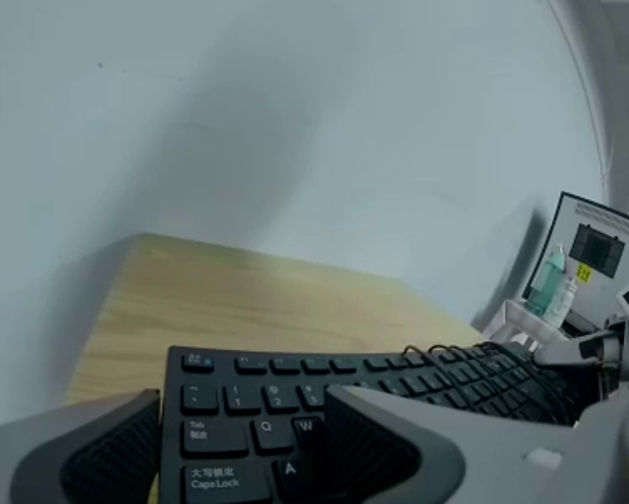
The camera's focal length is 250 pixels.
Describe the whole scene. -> A black keyboard lies on a light wooden surface against a pale wall, with the gripper's grey and black fingers reaching in from the bottom of the view. On the right, a white container holds bottles, including a greenish one, in front of a dark-edged panel with a dark picture and a small yellow label on it. Dark cables run near the far end of the keyboard.
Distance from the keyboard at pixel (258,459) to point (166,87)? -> 421 millimetres
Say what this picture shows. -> A gripper is positioned over a black keyboard on a light wooden surface beside a pale wall, with some bottles in a white container off to the right.
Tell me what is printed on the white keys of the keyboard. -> The keyboard's keys are black, not white, and they carry white markings such as Tab, Caps Lock, Q, W and A.
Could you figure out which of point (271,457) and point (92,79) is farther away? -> Point (92,79)
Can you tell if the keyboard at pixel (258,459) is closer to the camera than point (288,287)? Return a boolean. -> True
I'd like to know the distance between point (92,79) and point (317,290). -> 451 millimetres
